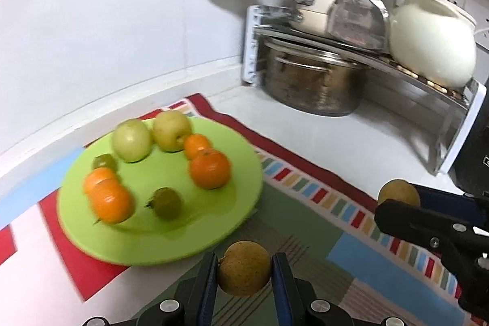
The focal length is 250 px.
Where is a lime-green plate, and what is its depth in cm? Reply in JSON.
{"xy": [239, 180], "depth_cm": 24.9}
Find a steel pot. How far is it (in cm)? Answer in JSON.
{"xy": [308, 83], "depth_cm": 36.3}
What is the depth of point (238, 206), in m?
0.22
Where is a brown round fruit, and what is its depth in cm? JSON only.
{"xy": [244, 274], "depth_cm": 10.7}
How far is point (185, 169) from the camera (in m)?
0.27
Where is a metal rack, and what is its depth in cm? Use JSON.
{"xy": [429, 92], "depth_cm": 24.9}
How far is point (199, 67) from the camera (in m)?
0.39
